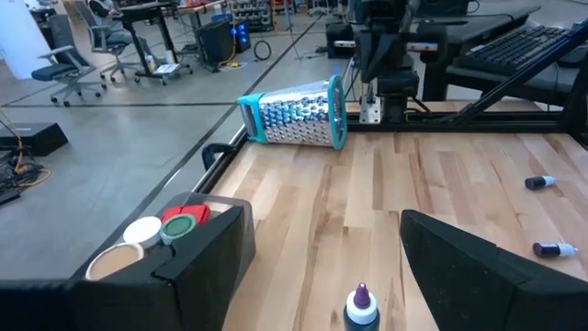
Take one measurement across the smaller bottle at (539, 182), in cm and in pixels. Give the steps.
Real size ≈ 4.7 cm
Endpoints: (526, 184), (555, 180)
Size in pixels = √((555 − 526)² + (184 − 180)²) = 29 px
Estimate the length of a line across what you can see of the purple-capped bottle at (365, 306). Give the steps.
Real size ≈ 2.8 cm
Endpoints: (345, 306), (377, 306)
Size in pixels = 377 − 345 = 32 px
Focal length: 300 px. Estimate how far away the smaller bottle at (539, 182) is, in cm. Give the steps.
Distance from the camera = focal length × real size ÷ size in pixels = 300 × 4.7 ÷ 29 = 48.6 cm
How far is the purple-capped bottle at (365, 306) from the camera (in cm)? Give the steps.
Distance from the camera = focal length × real size ÷ size in pixels = 300 × 2.8 ÷ 32 = 26.2 cm
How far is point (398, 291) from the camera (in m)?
0.383
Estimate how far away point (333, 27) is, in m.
0.497
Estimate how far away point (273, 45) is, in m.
5.073
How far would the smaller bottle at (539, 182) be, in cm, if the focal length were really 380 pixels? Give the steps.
Distance from the camera = focal length × real size ÷ size in pixels = 380 × 4.7 ÷ 29 = 61.6 cm
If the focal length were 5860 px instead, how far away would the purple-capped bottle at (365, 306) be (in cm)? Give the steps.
Distance from the camera = focal length × real size ÷ size in pixels = 5860 × 2.8 ÷ 32 = 512.8 cm
